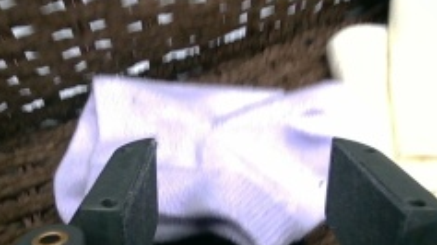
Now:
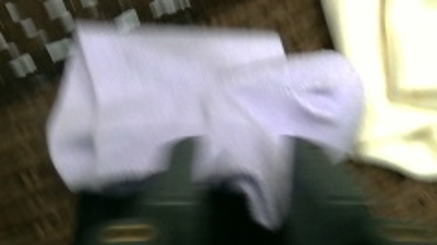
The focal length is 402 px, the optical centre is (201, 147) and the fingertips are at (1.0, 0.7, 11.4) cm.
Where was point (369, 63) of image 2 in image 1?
[375, 122]
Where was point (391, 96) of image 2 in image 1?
[397, 155]
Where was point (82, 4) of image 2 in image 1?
[98, 54]
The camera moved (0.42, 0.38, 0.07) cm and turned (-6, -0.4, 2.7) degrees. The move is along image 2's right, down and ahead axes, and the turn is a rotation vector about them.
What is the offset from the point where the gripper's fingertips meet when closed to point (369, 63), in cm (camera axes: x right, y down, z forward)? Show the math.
Match in image 1: (375, 122)
Lens distortion: small
Without the rotation = (375, 122) rotated by (6, 0.4, -2.7) degrees = (378, 71)
Parallax in x = 378 - 369 = 9 px, too small to triangulate
Depth ≈ 15.8 cm
Right of the camera = (x - centre x) × depth / focal length = (369 - 201) × 15.8 / 402 = 6.6 cm
Down from the camera = (y - centre y) × depth / focal length = (63 - 147) × 15.8 / 402 = -3.3 cm
Offset = (right, down, depth) - fingertips = (6.6, -3.3, 15.8) - (1.0, 0.7, 11.4) = (5.6, -4.0, 4.4) cm
Would closing now pinch that exact spot? no
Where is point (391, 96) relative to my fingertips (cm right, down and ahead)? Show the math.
Match in image 1: (397, 155)
Lens distortion: small
Without the rotation = (397, 155) rotated by (6, 0.4, -2.7) degrees = (401, 103)
Parallax in x = 401 - 391 = 10 px
Pixels from centre = 401 - 201 = 200 px
Depth = (focal length × move right - pixels from centre × move ahead) / parallax = (402 × 0.42 - 200 × 0.07) / 10 = (168.84 - 14) / 10 = 154.84 / 10 = 15.5 cm
Right of the camera = (x - centre x) × depth / focal length = (391 - 201) × 15.5 / 402 = 7.3 cm
Down from the camera = (y - centre y) × depth / focal length = (96 - 147) × 15.5 / 402 = -2.0 cm
Offset = (right, down, depth) - fingertips = (7.3, -2.0, 15.5) - (1.0, 0.7, 11.4) = (6.3, -2.7, 4.1) cm
Would closing now pinch that exact spot? no
